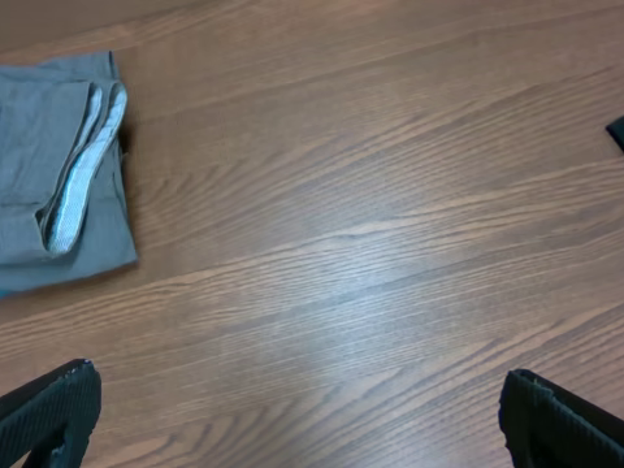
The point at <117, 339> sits 18.0 inches from the camera.
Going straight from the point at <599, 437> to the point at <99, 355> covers 19.1 inches.
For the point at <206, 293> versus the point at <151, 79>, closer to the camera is the point at <206, 293>.
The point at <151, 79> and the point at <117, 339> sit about 13.2 inches from each other.
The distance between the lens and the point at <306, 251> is 19.2 inches.
